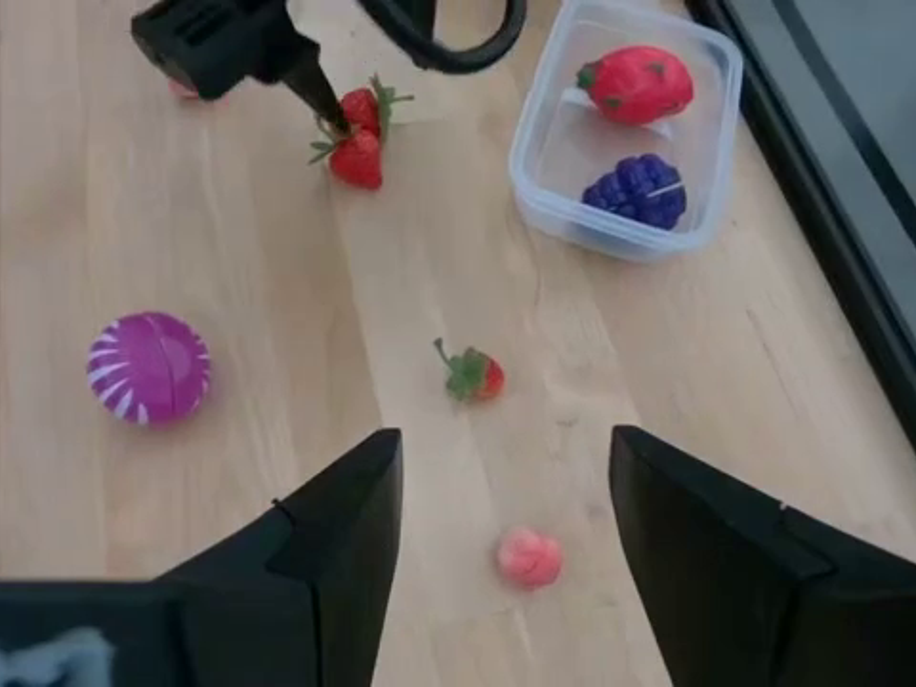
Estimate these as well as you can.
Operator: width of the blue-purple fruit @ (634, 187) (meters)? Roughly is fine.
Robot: The real width of the blue-purple fruit @ (634, 187) is roughly 0.05 m.
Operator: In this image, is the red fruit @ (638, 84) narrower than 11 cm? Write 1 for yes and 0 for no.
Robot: 1
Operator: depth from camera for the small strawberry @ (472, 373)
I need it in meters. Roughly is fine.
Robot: The z-distance from the camera to the small strawberry @ (472, 373) is 0.33 m.
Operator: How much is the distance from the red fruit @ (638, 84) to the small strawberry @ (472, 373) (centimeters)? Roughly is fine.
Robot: The small strawberry @ (472, 373) lies at a distance from the red fruit @ (638, 84) of about 21 cm.
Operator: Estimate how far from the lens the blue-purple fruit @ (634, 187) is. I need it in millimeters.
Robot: In this image, the depth of the blue-purple fruit @ (634, 187) is roughly 351 mm.
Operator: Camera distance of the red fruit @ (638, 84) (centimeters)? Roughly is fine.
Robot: The distance between the lens and the red fruit @ (638, 84) is 38 cm.
